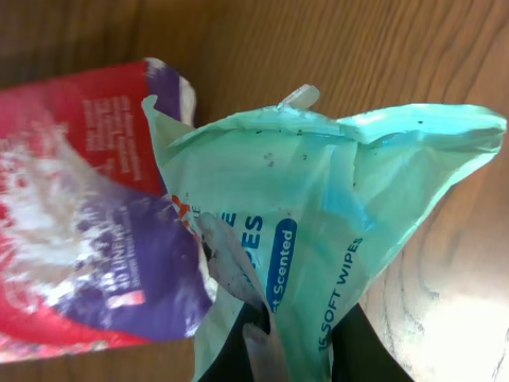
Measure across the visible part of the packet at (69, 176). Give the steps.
Physical span: about 12.8 cm
Edge pixels: (62, 78), (84, 350)
Span in the image = sqrt((84 - 62)^2 + (350 - 78)^2) = 273 px
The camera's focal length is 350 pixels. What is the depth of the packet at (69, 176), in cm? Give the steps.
Distance from the camera = focal length * physical span / span in the image = 350 * 12.8 / 273 = 16.4 cm
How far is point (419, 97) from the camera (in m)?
0.209
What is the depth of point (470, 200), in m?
0.211
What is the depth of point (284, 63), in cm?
20.9
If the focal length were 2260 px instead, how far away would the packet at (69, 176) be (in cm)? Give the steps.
Distance from the camera = focal length * physical span / span in the image = 2260 * 12.8 / 273 = 106.0 cm
